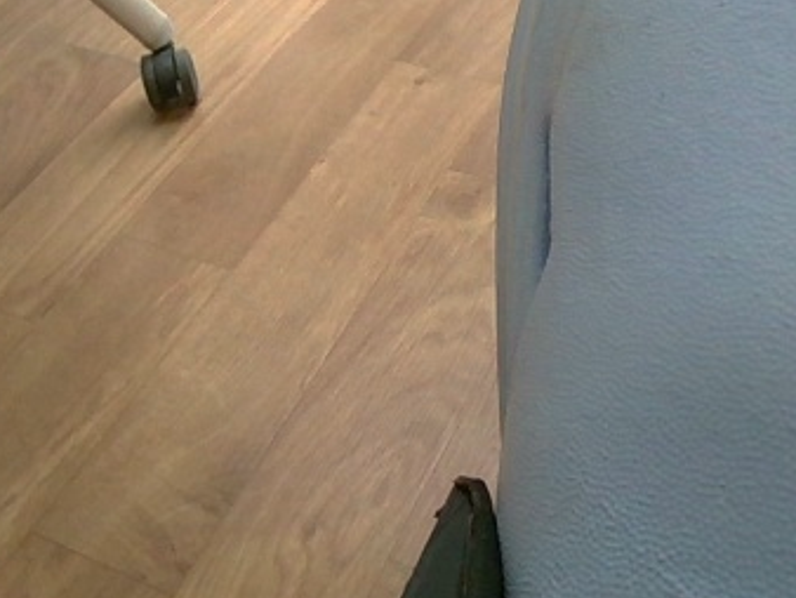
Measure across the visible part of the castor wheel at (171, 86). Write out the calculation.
Actual span ~ 5.4 cm
Endpoints: (162, 47), (177, 109)
Span in the image = sqrt((177 - 162)**2 + (109 - 47)**2) = 64 px
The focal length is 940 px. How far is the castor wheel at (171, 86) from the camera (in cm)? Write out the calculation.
Distance from the camera = focal length * actual span / span in the image = 940 * 5.4 / 64 = 79.3 cm
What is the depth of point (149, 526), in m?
0.59
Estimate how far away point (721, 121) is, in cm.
8.2
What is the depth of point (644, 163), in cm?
8.4
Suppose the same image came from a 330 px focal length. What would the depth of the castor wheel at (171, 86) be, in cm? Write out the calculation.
Distance from the camera = focal length * actual span / span in the image = 330 * 5.4 / 64 = 27.8 cm
